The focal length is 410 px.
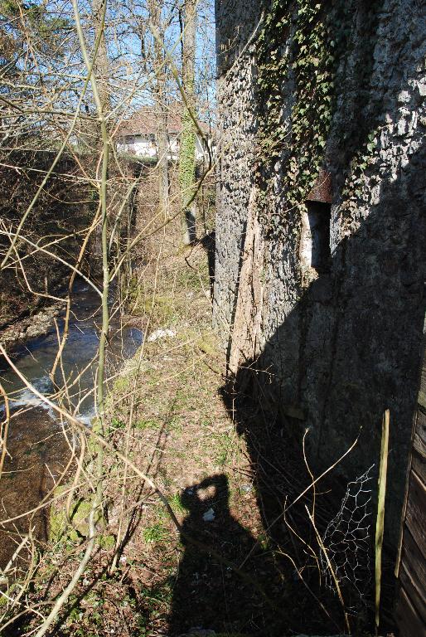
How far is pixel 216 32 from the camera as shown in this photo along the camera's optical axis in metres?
6.68

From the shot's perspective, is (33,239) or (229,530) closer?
(229,530)

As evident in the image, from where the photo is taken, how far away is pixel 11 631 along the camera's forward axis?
11.1ft

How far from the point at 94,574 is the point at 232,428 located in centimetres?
239

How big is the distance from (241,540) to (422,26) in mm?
4433

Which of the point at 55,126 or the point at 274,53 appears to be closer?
the point at 55,126

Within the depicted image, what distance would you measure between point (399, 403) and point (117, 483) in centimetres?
318

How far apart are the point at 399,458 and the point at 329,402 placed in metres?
1.02

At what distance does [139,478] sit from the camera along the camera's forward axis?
4605mm

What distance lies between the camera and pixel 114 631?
3189 mm

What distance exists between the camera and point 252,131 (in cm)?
567

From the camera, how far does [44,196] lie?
12.0m

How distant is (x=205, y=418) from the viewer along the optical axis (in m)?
5.79

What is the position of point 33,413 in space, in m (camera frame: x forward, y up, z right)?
(6.93, -1.61, -3.05)

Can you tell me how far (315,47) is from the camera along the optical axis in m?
3.98

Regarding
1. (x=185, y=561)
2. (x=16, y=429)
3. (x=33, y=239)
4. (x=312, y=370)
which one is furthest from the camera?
(x=33, y=239)

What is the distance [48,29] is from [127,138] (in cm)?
609

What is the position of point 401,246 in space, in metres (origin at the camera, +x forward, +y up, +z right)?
(3.15, 0.55, 1.46)

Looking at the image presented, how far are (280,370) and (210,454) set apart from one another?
1.37 m

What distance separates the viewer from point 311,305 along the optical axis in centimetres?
441

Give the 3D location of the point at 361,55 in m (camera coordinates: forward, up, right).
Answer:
(3.43, 2.21, 1.25)

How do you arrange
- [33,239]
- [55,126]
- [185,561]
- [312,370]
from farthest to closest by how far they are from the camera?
1. [33,239]
2. [312,370]
3. [185,561]
4. [55,126]

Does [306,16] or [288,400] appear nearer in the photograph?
[306,16]
